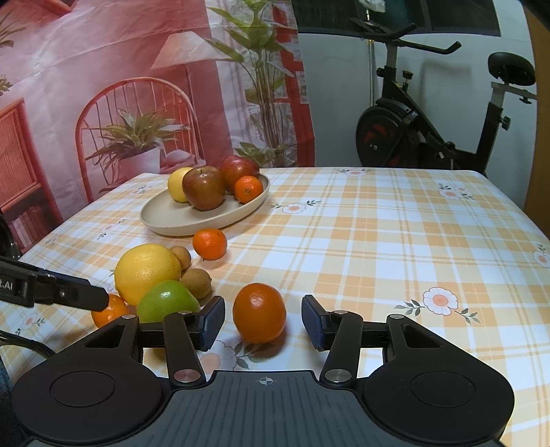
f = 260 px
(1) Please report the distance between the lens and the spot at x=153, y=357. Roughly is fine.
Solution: 17 centimetres
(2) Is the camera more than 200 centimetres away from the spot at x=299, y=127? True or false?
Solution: False
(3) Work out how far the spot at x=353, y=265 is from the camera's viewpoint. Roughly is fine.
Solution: 22 centimetres
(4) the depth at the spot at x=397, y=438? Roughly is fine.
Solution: 3 centimetres
